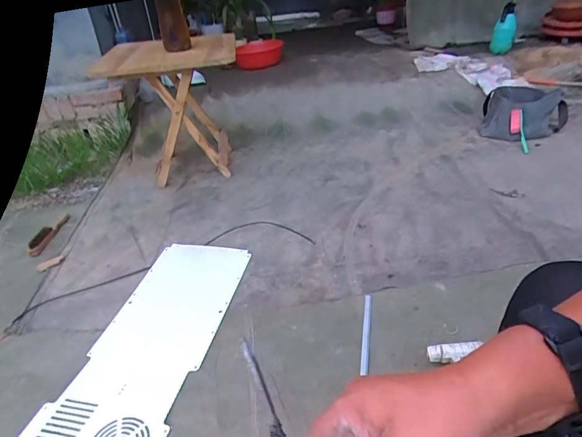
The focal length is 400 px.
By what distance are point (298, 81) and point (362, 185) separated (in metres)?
0.85

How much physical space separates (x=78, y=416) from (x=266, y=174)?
106.9cm

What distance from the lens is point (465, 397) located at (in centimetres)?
24.5

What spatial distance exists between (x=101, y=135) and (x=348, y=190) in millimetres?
1182

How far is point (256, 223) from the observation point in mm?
1335

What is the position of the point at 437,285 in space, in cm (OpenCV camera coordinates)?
(37.7, 17.2, 103.0)

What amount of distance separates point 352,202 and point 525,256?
0.56m

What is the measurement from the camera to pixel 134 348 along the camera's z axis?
93.2cm

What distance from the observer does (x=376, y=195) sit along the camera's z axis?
1.44m

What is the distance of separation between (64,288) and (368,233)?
0.91m

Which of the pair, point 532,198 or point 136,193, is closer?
point 532,198

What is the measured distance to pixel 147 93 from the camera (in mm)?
2039

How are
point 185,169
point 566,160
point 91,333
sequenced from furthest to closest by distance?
point 185,169 > point 566,160 > point 91,333

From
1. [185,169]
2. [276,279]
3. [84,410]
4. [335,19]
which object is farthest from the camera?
[335,19]

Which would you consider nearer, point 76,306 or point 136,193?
point 76,306

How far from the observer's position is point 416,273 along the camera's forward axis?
1.08 m

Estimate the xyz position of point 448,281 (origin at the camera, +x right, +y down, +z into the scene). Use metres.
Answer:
(0.412, 0.164, 1.041)

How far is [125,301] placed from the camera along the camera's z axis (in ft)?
3.53

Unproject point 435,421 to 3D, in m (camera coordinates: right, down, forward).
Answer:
(0.087, 0.122, 0.241)

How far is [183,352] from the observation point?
920 mm

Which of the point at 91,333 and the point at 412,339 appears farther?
the point at 91,333

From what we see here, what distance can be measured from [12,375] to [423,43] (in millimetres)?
2312

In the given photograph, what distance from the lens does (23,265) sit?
124.5 cm
